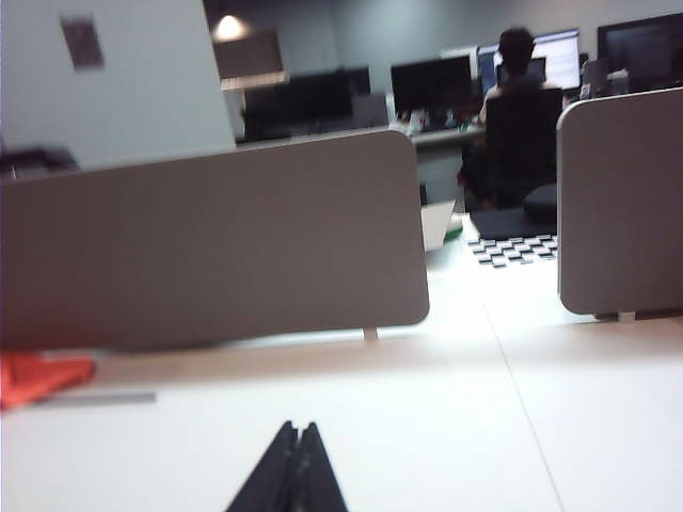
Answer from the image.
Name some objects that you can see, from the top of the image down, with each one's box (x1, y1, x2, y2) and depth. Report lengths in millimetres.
- computer monitor: [598, 13, 683, 92], 3397 mm
- computer monitor: [478, 29, 581, 93], 3502 mm
- computer monitor: [391, 57, 472, 112], 3745 mm
- computer monitor: [274, 71, 352, 124], 3519 mm
- computer monitor: [243, 86, 276, 116], 3549 mm
- gray desk divider panel: [558, 89, 683, 314], 667 mm
- black office chair: [486, 89, 562, 208], 2642 mm
- gray desk divider panel: [1, 131, 429, 349], 738 mm
- black and white checkerboard: [468, 235, 558, 268], 1106 mm
- orange cloth: [0, 352, 94, 410], 809 mm

